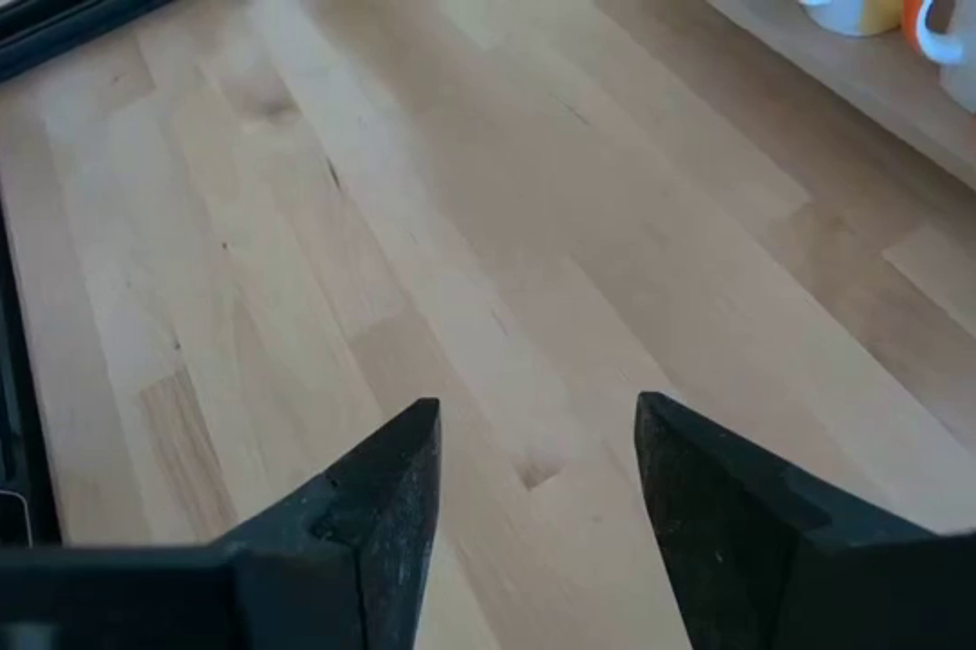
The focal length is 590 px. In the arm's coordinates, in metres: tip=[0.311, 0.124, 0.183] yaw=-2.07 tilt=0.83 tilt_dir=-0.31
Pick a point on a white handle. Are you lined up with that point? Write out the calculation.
White handle: pixel (940, 46)
Spot straight below the gripper: (590, 540)
Error right in the image ≈ 0.187 m
Error up in the image ≈ 0.213 m
Image right, in the arm's axes = (cos(yaw), sin(yaw)) = (cos(-2.07), sin(-2.07)) = (-0.479, -0.878)
Image up, in the arm's axes = (-sin(yaw), cos(yaw)) = (0.878, -0.479)
Move = error right · image right + error up · image up = 0.187 · (-0.479, -0.878) + 0.213 · (0.878, -0.479) = (0.097, -0.266) m
Target = tip + move = (0.311, 0.124) + (0.097, -0.266) = (0.408, -0.142) m
Length of the move = √(0.097² + (-0.266)²) = 0.283 m
Lined up (within 0.02 m)? 0.283 ≥ 0.02, so no
